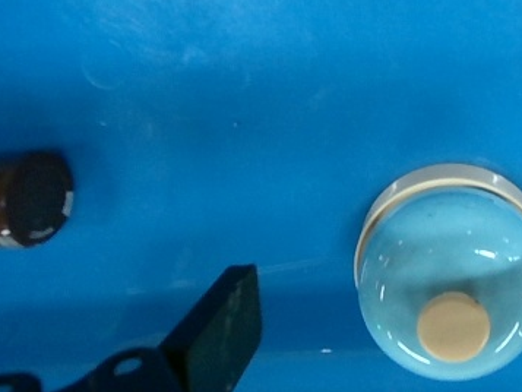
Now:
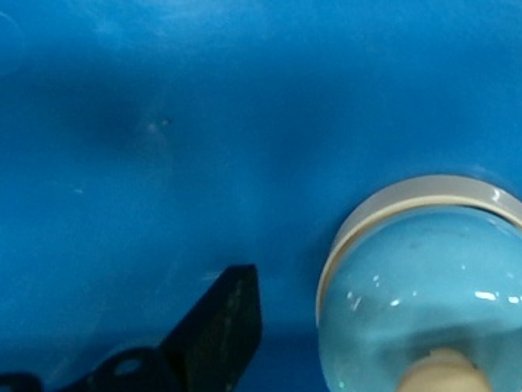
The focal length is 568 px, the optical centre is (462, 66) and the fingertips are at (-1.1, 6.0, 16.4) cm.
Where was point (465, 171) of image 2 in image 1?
[470, 161]
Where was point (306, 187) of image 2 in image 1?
[344, 175]
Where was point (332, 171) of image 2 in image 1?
[364, 162]
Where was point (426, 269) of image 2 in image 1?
[440, 234]
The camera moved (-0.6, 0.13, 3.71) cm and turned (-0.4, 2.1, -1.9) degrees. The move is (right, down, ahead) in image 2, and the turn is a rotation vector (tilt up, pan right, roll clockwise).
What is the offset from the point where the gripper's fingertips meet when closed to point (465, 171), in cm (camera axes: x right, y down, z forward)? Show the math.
Same point in image 1: (470, 161)
Lens distortion: small
Without the rotation = (470, 161) rotated by (0.4, -2.1, 1.9) degrees = (446, 157)
Parallax in x = 446 - 465 = -19 px
Pixels from centre = 446 - 462 = -16 px
Depth = (focal length * move right - pixels from centre * move ahead) / parallax = (568 * (-0.6) - (-16) * 3.71) / (-19) = (-340.8 - (-59.36)) / (-19) = -281.44 / (-19) = 14.8 cm
Right of the camera = (x - centre x) * depth / focal length = (465 - 462) * 14.8 / 568 = 0.1 cm
Down from the camera = (y - centre y) * depth / focal length = (171 - 66) * 14.8 / 568 = 2.7 cm
Offset = (right, down, depth) - fingertips = (0.1, 2.7, 14.8) - (-1.1, 6.0, 16.4) = (1.2, -3.3, -1.6) cm
If I closed now, would that point be between the fingertips? no
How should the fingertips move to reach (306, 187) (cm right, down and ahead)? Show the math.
Same point in image 1: (344, 175)
Lens distortion: small
Without the rotation = (344, 175) rotated by (0.4, -2.1, 1.9) degrees = (319, 167)
Parallax in y = 167 - 187 = -20 px
Pixels from centre = 167 - 66 = 101 px
Depth = (focal length * move down - pixels from centre * move ahead) / parallax = (568 * 0.13 - 101 * 3.71) / (-20) = (73.84 - 374.71) / (-20) = -300.87 / (-20) = 15.0 cm
Right of the camera = (x - centre x) * depth / focal length = (306 - 462) * 15.0 / 568 = -4.1 cm
Down from the camera = (y - centre y) * depth / focal length = (187 - 66) * 15.0 / 568 = 3.2 cm
Offset = (right, down, depth) - fingertips = (-4.1, 3.2, 15.0) - (-1.1, 6.0, 16.4) = (-3.0, -2.8, -1.4) cm
If I closed now, would that point be between the fingertips? no
